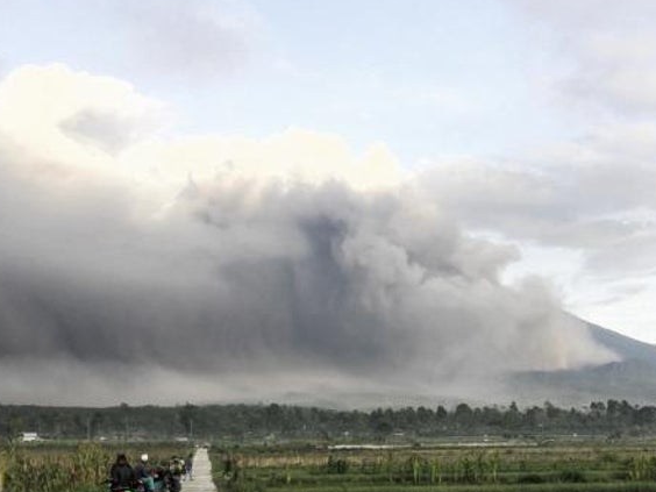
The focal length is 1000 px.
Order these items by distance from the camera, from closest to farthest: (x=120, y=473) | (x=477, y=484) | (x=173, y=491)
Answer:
(x=120, y=473), (x=173, y=491), (x=477, y=484)

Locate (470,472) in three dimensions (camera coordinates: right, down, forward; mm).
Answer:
(7003, 11245, 50254)

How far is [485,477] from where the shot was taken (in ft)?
163

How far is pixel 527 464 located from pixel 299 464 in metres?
15.1

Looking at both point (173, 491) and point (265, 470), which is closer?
point (173, 491)

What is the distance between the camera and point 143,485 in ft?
96.5

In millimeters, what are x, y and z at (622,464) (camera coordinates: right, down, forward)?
(18452, 13791, 64709)

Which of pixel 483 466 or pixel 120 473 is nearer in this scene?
pixel 120 473

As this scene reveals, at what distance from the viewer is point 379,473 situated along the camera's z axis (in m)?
54.7

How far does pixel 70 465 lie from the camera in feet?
125

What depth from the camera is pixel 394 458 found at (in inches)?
3142

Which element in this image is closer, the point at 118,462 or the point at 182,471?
the point at 118,462

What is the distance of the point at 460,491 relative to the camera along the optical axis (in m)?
39.7

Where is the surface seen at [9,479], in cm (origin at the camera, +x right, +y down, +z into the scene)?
(-846, 624, 2605)

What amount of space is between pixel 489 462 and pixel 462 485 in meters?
26.9

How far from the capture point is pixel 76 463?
3937cm

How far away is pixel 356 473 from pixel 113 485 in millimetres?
33333

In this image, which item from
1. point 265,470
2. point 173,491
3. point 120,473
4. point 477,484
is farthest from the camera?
point 265,470

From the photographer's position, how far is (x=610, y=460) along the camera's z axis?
73806mm

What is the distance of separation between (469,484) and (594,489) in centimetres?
602

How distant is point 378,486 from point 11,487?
21381 millimetres

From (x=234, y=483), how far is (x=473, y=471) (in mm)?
15328

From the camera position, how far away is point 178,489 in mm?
36463
